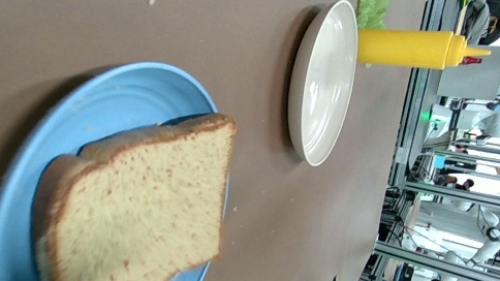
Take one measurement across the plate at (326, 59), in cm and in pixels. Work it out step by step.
True size ≈ 18.0 cm
Edges: (308, 162), (334, 3)
Apparent size = √((334 − 308)² + (162 − 3)²) = 161 px
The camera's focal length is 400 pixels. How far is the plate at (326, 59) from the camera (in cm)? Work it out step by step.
Distance from the camera = focal length × true size ÷ apparent size = 400 × 18.0 ÷ 161 = 44.7 cm
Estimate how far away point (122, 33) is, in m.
0.229
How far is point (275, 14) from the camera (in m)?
0.378
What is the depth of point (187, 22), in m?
0.274
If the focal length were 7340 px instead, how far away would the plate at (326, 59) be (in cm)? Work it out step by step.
Distance from the camera = focal length × true size ÷ apparent size = 7340 × 18.0 ÷ 161 = 820.6 cm
